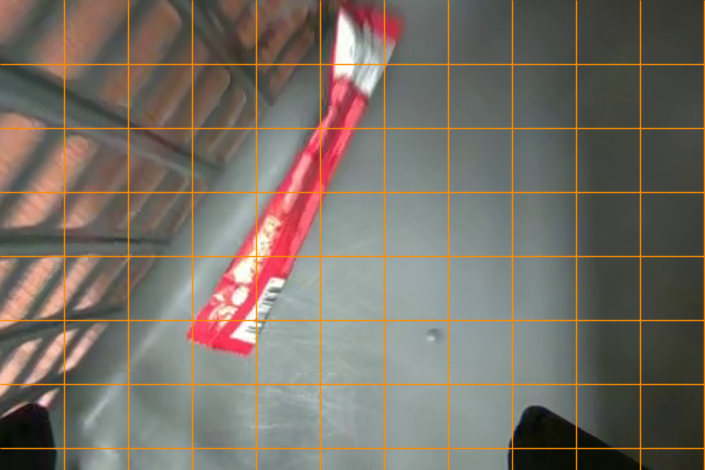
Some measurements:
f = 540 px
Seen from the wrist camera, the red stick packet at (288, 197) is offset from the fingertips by 0.2 inches right.
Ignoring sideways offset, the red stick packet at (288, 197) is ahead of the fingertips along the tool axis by 5.6 inches.
